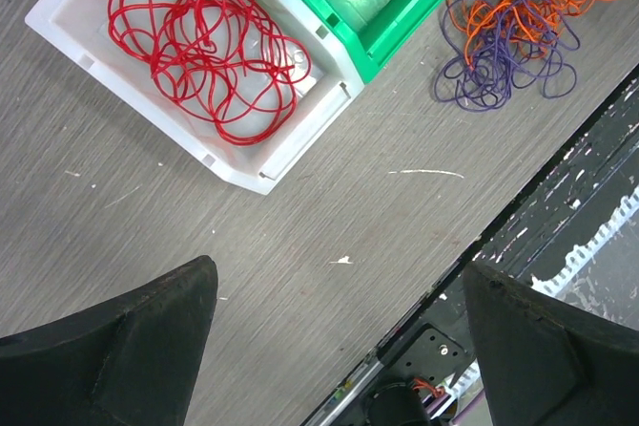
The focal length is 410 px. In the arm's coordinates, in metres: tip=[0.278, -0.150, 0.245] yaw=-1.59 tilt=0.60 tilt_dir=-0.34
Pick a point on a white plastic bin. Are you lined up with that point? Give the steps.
White plastic bin: at (66, 17)
Going straight down, the gripper lands at: (289, 164)
Error right in the image ~ -0.128 m
Error up in the image ~ 0.099 m
Image right, in the arm's axes = (cos(yaw), sin(yaw)) = (cos(-1.59), sin(-1.59)) = (-0.019, -1.000)
Image up, in the arm's axes = (-sin(yaw), cos(yaw)) = (1.000, -0.019)
Move = error right * image right + error up * image up = -0.128 * (-0.019, -1.000) + 0.099 * (1.000, -0.019) = (0.101, 0.126) m
Goal = tip + move = (0.278, -0.150) + (0.101, 0.126) = (0.379, -0.024) m
Distance to move = sqrt(0.101**2 + 0.126**2) = 0.161 m
Lined up (within 0.02 m)? 0.161 >= 0.02, so no
